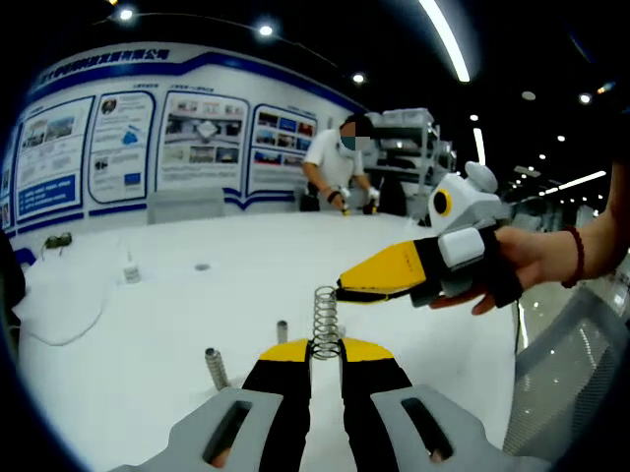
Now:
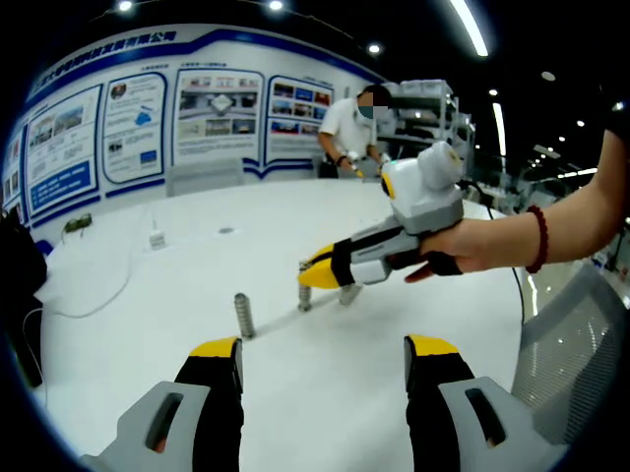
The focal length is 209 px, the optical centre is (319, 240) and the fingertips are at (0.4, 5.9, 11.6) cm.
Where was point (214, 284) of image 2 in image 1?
[187, 329]
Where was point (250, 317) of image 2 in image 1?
[223, 371]
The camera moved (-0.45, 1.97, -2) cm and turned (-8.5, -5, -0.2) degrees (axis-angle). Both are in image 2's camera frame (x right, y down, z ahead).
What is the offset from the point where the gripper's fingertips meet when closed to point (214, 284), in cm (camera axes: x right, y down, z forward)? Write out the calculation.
In image 1: (187, 329)
Lens distortion: too large to triangulate
Estimated depth ≈ 28.4 cm
Right of the camera ≈ -16.0 cm
Down from the camera ≈ 6.7 cm
Offset = (right, down, depth) − fingertips = (-16.0, 6.7, 28.4) − (0.4, 5.9, 11.6) = (-16.4, 0.8, 16.8) cm
If I closed now, would that point be between the fingertips? no
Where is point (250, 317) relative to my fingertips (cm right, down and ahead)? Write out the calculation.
In image 1: (223, 371)
Lens distortion: too large to triangulate
Estimated depth ≈ 20.1 cm
Right of the camera ≈ -7.3 cm
Down from the camera ≈ 8.0 cm
Offset = (right, down, depth) − fingertips = (-7.3, 8.0, 20.1) − (0.4, 5.9, 11.6) = (-7.7, 2.1, 8.5) cm
If I closed now, would that point be between the fingertips? no
